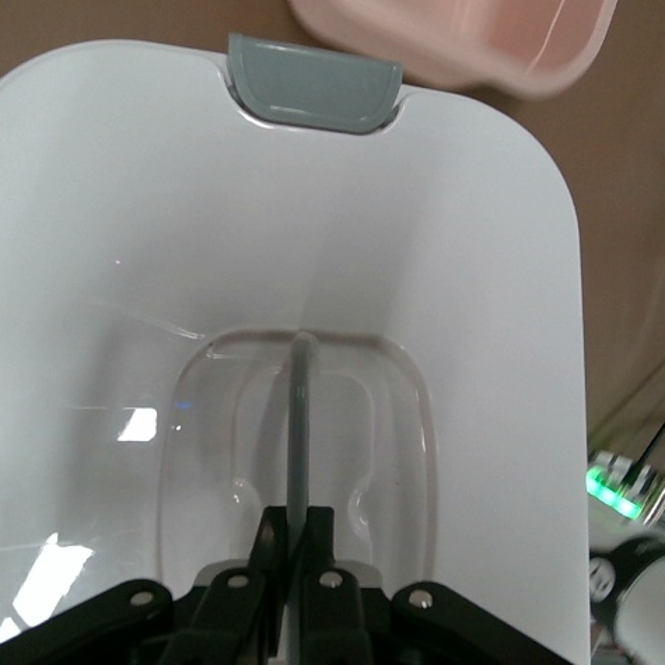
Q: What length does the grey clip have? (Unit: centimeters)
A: 5.4
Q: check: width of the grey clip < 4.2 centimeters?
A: yes
